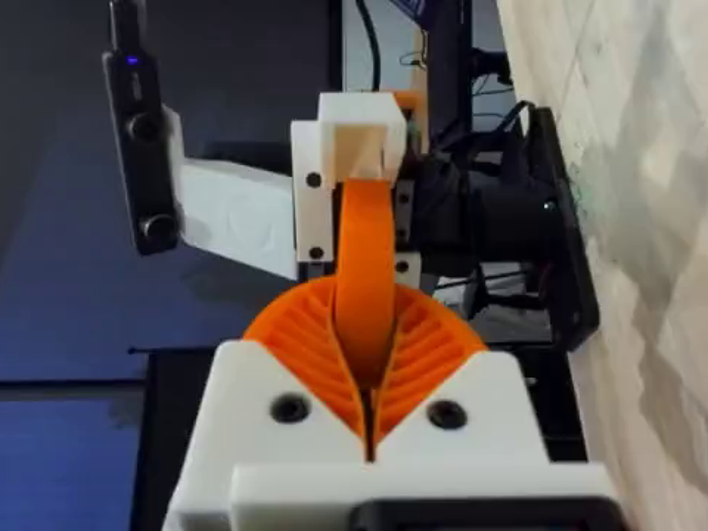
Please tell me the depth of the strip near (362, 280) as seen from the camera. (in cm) 14.1 cm
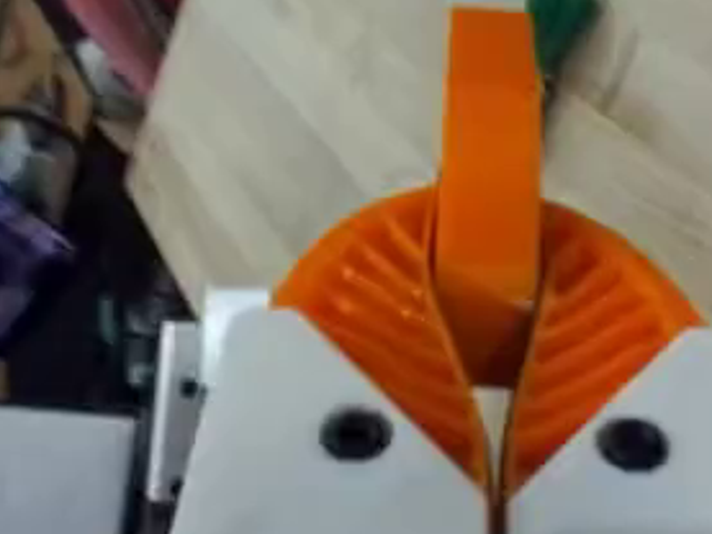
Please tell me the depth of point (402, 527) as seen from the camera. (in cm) 10.8 cm
